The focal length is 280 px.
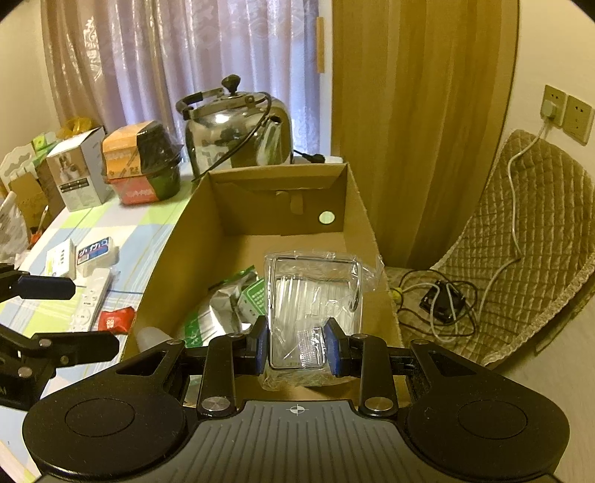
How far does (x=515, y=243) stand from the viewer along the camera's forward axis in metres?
0.48

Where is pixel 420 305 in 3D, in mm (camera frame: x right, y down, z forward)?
(344, 133, 718)

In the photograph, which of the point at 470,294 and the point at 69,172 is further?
the point at 470,294

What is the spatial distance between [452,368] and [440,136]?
0.74 metres

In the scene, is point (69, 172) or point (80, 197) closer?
point (69, 172)

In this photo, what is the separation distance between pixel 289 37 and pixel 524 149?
1189 mm

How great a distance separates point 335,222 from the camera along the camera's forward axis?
456 millimetres

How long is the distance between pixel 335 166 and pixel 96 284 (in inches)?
16.99

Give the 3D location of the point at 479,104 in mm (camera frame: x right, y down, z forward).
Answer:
(484, -407, 539)

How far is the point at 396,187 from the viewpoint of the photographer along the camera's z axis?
0.75 m

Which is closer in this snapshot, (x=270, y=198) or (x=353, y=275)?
(x=353, y=275)

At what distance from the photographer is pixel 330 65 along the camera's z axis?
563 mm

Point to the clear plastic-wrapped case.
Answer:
[316,297]

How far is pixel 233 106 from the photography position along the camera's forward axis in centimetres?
42.6

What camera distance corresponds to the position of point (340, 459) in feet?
0.14

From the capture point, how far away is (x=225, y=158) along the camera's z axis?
18.25 inches

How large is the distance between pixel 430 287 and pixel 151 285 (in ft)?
2.42

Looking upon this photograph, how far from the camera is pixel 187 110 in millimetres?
389
